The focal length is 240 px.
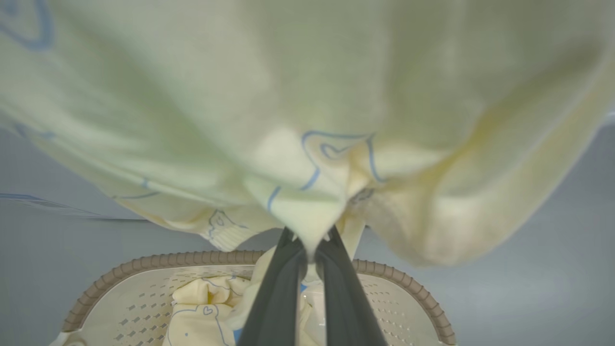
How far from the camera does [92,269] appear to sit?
285 millimetres

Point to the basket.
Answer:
(143, 262)

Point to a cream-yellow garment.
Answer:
[298, 143]
